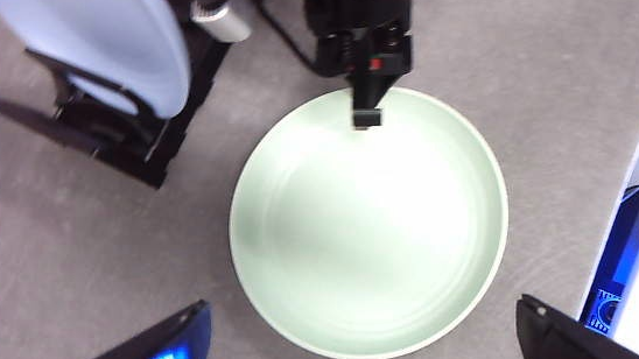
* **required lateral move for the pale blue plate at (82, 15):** left
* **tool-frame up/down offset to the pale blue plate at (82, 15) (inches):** 2.7 up
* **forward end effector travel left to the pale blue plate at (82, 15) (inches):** 12.8
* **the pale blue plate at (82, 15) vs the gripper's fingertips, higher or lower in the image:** higher
